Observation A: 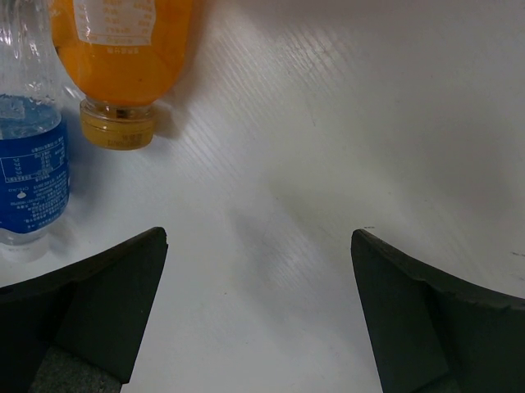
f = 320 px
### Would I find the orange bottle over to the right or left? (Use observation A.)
Left.

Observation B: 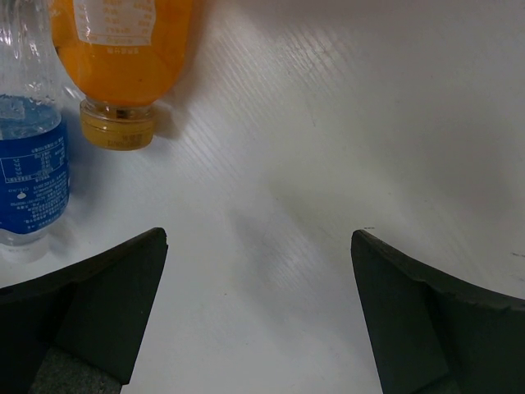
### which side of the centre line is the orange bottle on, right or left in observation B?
Left.

